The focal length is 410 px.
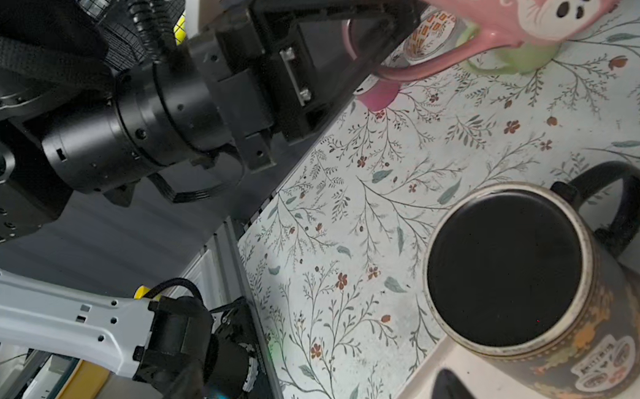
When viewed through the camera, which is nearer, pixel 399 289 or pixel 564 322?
pixel 564 322

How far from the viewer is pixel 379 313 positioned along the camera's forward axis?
1.458ft

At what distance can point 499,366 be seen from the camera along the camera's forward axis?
0.815 ft

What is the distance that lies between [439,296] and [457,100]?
0.30 m

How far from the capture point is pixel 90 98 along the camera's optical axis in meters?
0.21

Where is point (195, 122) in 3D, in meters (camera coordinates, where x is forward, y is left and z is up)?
(0.204, 0.063, 0.037)

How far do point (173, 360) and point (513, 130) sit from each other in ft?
1.37

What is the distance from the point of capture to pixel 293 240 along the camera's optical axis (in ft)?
2.00

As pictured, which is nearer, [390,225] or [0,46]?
[0,46]

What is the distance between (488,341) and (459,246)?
0.06 metres

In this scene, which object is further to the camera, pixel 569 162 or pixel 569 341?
pixel 569 162

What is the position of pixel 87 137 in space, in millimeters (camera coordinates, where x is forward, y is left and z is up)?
(209, 119, 31)

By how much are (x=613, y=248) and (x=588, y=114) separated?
142mm

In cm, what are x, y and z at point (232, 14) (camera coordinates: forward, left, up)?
(17.7, 4.0, 7.8)

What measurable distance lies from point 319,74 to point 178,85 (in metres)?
0.07

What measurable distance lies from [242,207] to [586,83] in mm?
582

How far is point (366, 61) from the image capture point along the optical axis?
0.20 meters

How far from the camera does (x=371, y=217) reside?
1.698 ft

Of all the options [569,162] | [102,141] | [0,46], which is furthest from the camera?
[569,162]

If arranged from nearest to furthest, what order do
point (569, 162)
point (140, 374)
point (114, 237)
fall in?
point (569, 162), point (140, 374), point (114, 237)

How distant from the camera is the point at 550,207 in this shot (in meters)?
0.24

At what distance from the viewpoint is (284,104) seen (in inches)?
7.68

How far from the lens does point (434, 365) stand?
37.2 centimetres
